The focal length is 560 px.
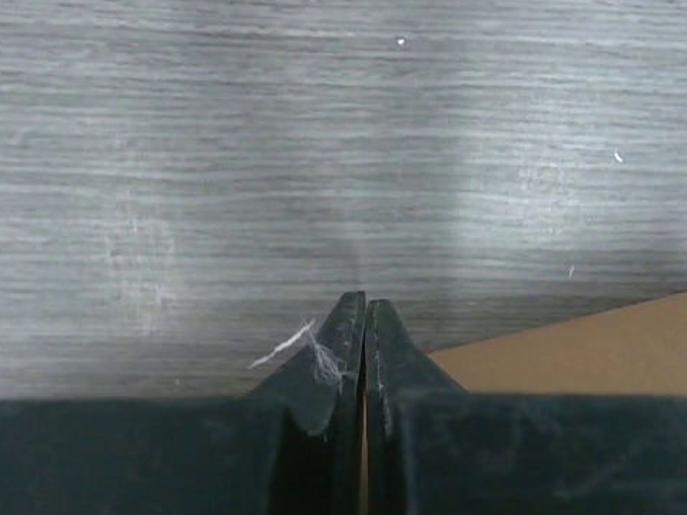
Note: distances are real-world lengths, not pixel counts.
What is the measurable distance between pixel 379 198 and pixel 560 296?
2.55 inches

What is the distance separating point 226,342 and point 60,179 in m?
0.066

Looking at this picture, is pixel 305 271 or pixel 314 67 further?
pixel 305 271

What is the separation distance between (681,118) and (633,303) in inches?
2.28

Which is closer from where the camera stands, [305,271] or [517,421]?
[517,421]

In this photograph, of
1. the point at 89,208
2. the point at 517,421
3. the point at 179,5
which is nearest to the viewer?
the point at 517,421

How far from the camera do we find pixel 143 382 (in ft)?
0.589

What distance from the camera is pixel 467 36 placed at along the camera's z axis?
0.456 ft

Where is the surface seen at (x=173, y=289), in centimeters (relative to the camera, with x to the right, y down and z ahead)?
(-4.9, 0.9, 16.7)

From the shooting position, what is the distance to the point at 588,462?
3.2 centimetres

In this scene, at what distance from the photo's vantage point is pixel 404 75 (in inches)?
5.62

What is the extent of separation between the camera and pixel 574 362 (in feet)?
0.502

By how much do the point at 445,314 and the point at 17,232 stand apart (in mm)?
125

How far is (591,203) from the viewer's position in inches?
6.21

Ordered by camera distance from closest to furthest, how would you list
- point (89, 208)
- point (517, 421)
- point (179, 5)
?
point (517, 421)
point (179, 5)
point (89, 208)

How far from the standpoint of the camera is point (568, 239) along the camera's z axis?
162 mm

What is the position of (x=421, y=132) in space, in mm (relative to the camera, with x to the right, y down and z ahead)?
(21, -34, 149)

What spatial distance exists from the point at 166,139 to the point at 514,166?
3.71 inches

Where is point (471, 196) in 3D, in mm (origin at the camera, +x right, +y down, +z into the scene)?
(36, -17, 156)

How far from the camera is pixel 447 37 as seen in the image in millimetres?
139

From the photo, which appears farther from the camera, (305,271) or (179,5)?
(305,271)

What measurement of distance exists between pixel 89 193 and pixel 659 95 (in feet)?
0.514

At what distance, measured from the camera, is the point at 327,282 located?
16.6 cm
